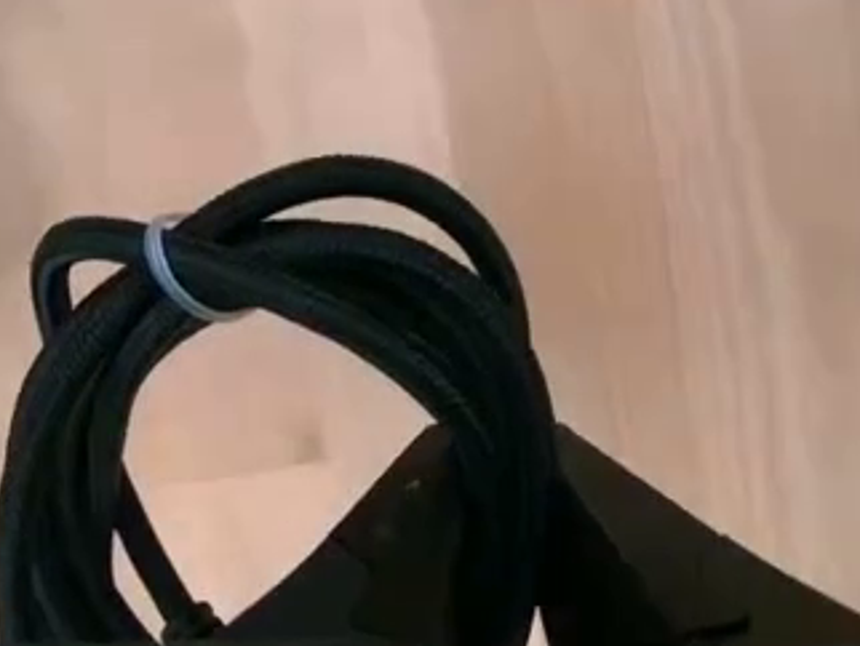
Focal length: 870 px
the tight black coil @ 273,359 offset left or right	46mm left
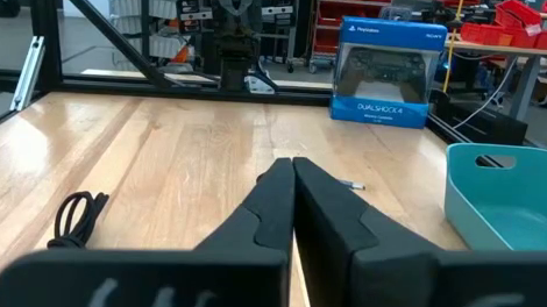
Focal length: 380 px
the teal bin @ 537,200 offset left or right	309mm right
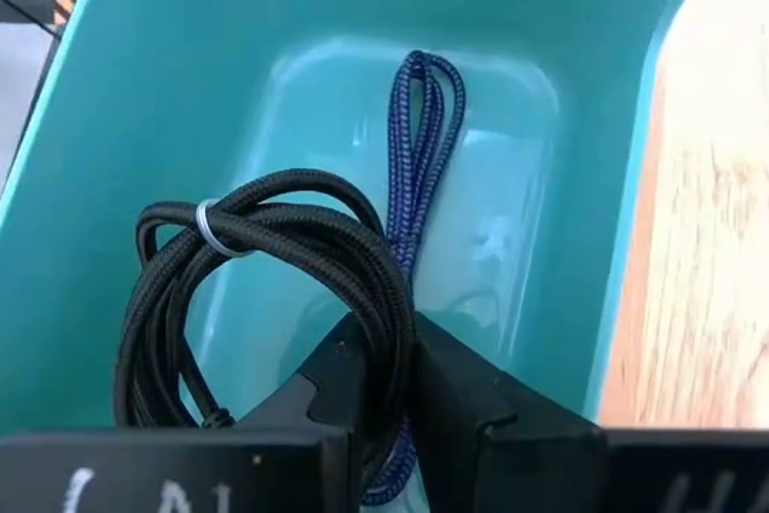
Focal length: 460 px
the bin @ 94,170 offset left or right	77mm left
